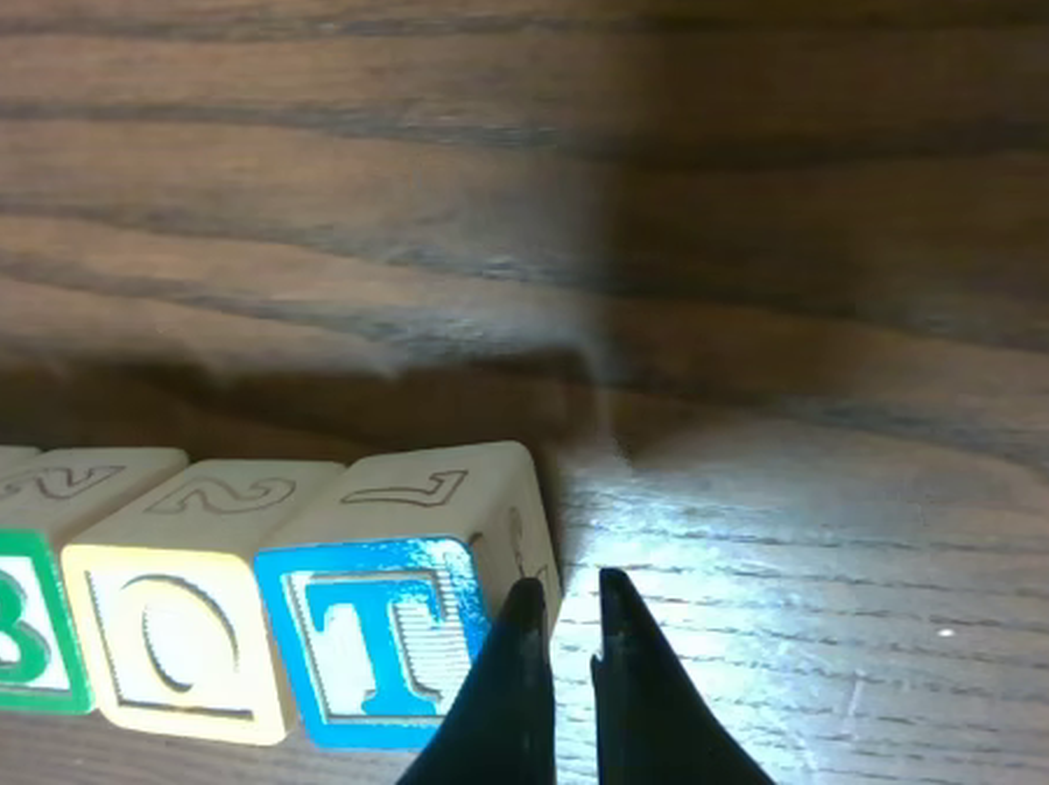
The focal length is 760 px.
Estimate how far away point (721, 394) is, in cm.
10.7
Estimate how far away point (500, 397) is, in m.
0.115
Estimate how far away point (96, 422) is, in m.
0.132
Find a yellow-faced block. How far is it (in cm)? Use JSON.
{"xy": [162, 583], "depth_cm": 9.8}
